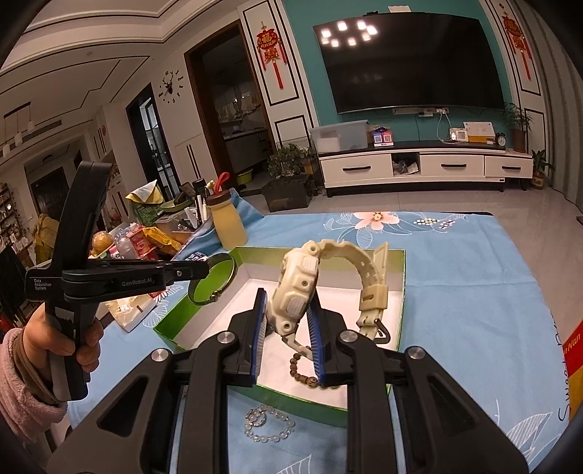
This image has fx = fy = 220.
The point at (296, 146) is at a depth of 2.10 metres.
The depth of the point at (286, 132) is 2.07 metres.
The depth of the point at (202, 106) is 2.26 metres.
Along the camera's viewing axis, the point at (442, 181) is 1.46 metres out.
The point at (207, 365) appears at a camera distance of 0.06 metres.
